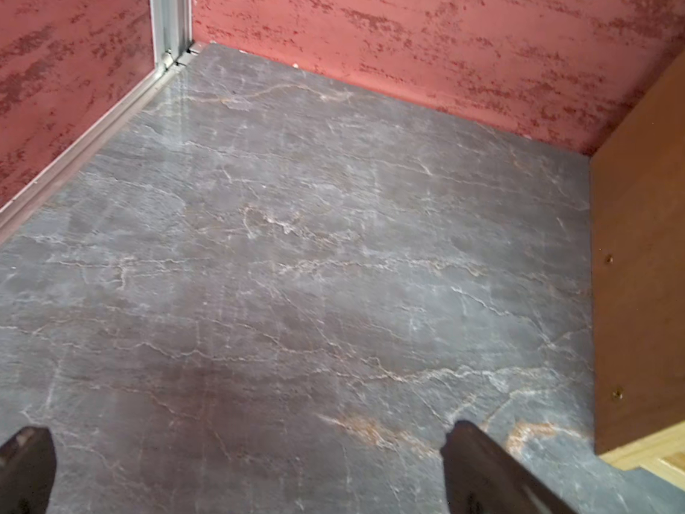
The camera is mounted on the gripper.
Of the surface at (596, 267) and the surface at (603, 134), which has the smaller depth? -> surface at (596, 267)
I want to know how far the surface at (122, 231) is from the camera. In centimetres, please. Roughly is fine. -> 24
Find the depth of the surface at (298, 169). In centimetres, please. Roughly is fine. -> 32
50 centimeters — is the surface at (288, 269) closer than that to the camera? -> yep
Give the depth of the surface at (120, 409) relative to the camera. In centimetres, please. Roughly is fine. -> 18
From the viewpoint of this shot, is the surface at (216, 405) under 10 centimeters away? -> nope
